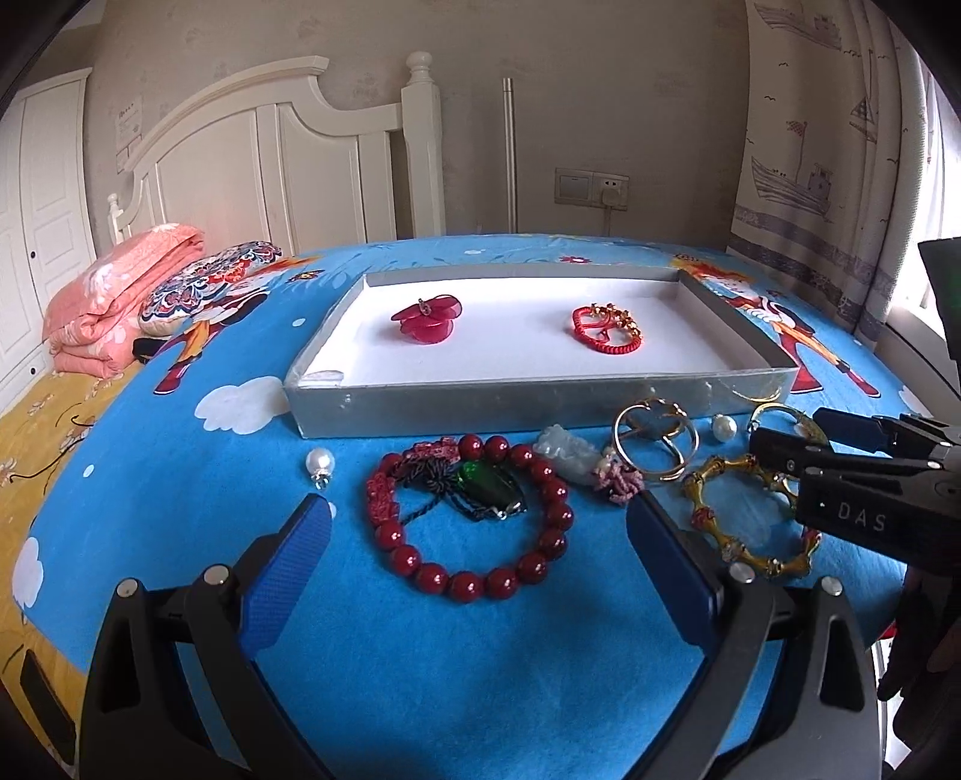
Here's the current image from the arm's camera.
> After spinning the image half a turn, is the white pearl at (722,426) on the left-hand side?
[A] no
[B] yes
B
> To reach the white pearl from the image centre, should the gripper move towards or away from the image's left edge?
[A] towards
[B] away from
B
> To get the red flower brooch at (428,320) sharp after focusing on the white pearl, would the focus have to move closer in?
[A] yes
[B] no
B
